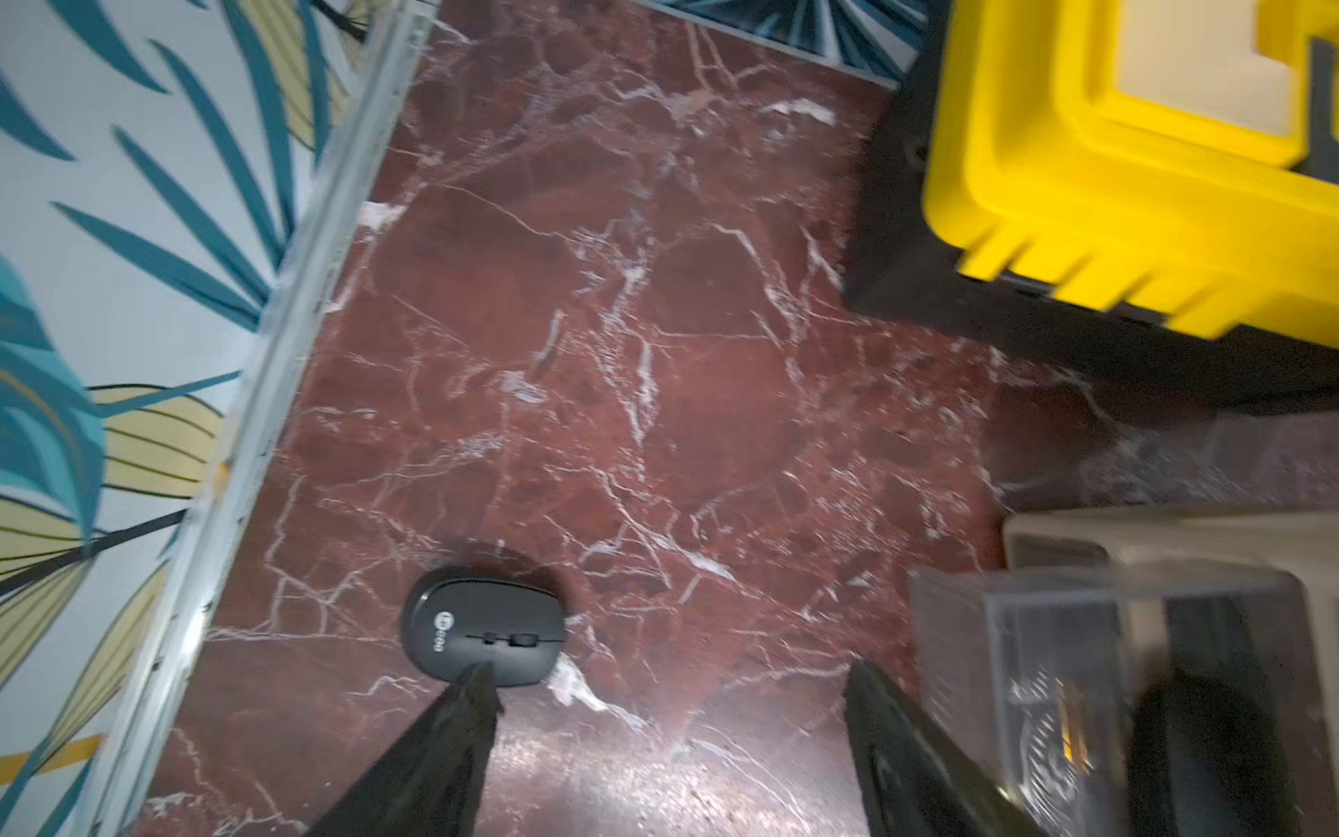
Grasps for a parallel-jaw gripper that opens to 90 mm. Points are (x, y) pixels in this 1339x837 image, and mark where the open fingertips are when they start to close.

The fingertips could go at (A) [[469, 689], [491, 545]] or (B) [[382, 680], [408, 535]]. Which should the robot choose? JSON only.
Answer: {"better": "A", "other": "misses"}

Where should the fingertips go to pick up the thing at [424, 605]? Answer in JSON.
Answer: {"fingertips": [[479, 670], [501, 555]]}

